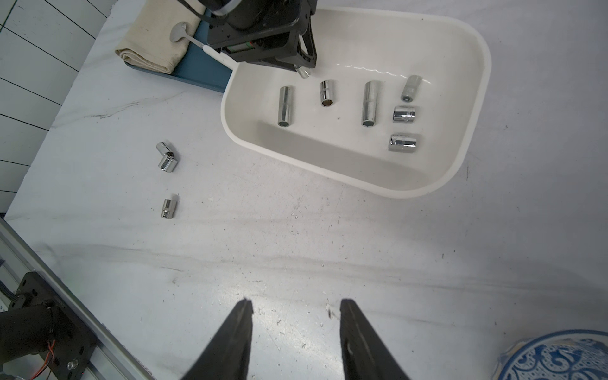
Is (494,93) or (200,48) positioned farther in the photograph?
(200,48)

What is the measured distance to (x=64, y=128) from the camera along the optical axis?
43.2cm

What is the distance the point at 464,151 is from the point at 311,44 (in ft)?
0.548

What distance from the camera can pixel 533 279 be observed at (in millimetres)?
194

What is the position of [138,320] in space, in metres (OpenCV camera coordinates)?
(-0.223, 0.171, 0.298)

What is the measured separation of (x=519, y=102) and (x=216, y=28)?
31.2 cm

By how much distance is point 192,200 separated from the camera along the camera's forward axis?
0.312 metres

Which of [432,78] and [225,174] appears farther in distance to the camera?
[225,174]

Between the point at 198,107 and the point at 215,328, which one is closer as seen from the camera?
the point at 215,328

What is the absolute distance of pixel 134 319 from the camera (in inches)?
11.82

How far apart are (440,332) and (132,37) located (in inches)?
23.53

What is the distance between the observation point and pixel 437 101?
244 mm

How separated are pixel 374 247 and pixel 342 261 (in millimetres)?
38

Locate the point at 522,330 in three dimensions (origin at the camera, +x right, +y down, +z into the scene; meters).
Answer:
(0.202, 0.117, 0.190)

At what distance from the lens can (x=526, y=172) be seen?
0.693 ft

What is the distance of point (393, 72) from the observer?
26.4cm

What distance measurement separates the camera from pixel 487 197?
21.6 centimetres

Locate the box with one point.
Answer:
(329,169)
